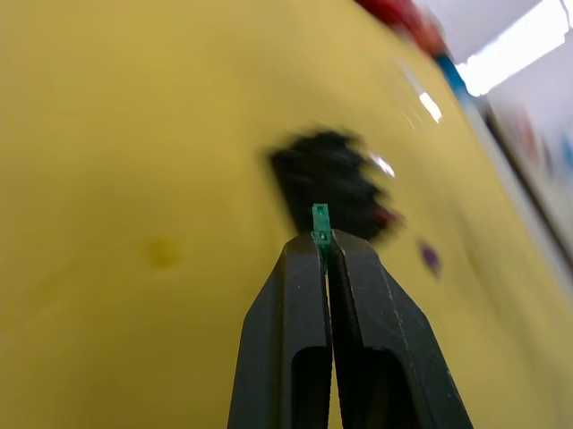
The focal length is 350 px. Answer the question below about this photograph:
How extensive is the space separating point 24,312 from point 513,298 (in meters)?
0.375

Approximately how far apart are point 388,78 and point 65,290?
40.4cm

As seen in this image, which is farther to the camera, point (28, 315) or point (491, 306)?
point (491, 306)

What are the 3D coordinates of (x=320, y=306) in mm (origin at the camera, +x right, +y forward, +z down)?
(7, 65, 18)

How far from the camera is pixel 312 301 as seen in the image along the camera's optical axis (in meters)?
0.066

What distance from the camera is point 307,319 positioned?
0.063m

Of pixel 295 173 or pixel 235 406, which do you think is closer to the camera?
pixel 235 406

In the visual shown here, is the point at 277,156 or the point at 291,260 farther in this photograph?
the point at 277,156

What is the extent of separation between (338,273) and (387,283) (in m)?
0.011

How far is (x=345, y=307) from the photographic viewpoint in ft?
0.219

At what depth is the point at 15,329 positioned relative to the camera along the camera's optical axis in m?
0.089

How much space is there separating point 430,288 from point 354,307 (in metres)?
0.190

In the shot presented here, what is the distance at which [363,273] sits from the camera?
0.071 metres

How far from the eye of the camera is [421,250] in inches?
9.82

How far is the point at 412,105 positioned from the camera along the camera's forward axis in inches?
16.52

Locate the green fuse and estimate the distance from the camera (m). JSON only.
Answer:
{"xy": [320, 217], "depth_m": 0.098}

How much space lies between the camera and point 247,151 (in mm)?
181

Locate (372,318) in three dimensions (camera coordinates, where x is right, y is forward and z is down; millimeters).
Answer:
(16, 62, 19)
